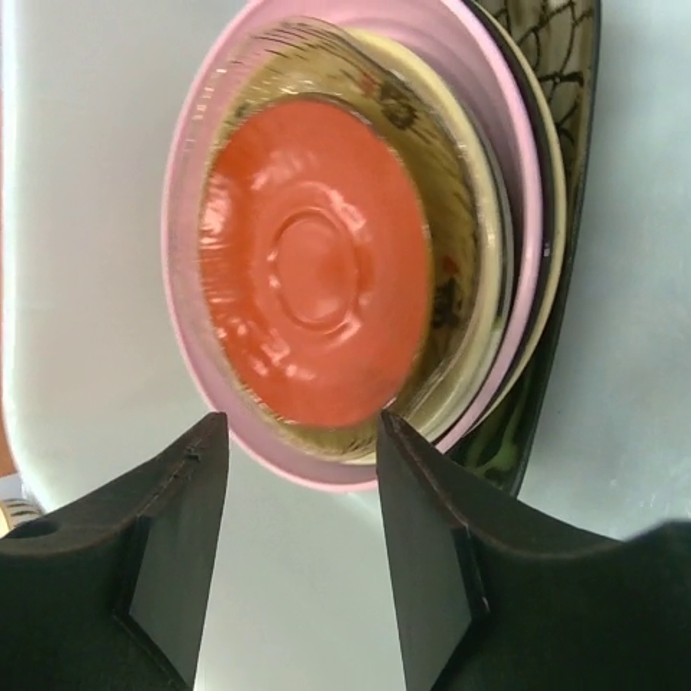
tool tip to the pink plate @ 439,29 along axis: 10.4 centimeters.
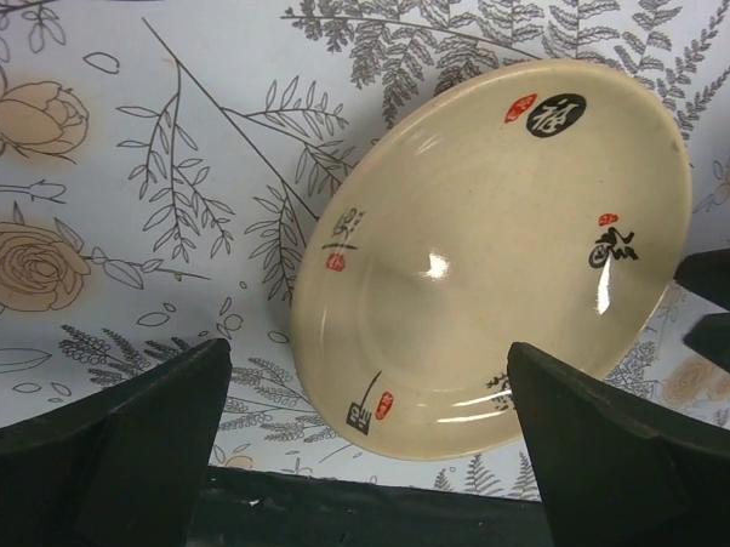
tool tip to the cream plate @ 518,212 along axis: 4.7 centimeters.
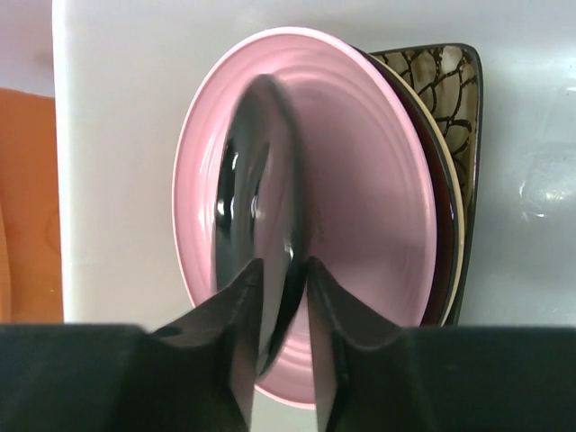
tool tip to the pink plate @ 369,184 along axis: 4.1 centimeters.
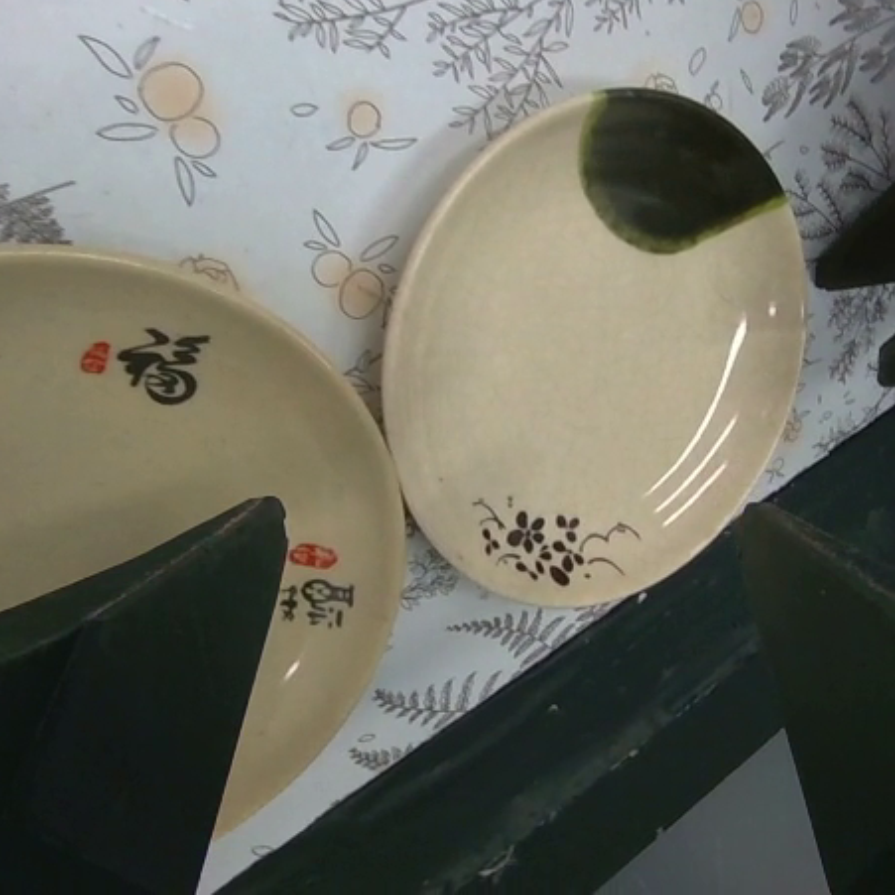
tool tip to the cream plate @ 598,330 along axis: 9.4 centimeters.
